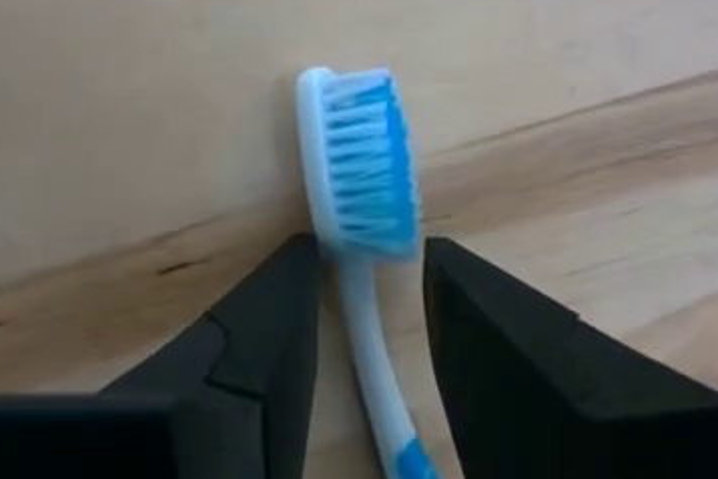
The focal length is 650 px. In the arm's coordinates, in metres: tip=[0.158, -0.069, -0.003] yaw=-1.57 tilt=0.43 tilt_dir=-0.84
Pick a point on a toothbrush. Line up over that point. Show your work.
Toothbrush: pixel (353, 133)
Spot straight below the gripper: (372, 261)
Offset right in the picture ≈ -0.005 m
Offset up in the picture ≈ 0.021 m
Picture right, in the arm's axes = (cos(yaw), sin(yaw)) = (cos(-1.57), sin(-1.57)) = (0.001, -1.000)
Picture up, in the arm's axes = (-sin(yaw), cos(yaw)) = (1.000, 0.001)
Move = offset right × picture right + offset up × picture up = -0.005 × (0.001, -1.000) + 0.021 × (1.000, 0.001) = (0.021, 0.005) m
Target = tip + move = (0.158, -0.069) + (0.021, 0.005) = (0.179, -0.064) m
Length of the move = √(0.021² + 0.005²) = 0.022 m
Lined up to begin with (within 0.02 m)? 0.022 ≥ 0.02, so no
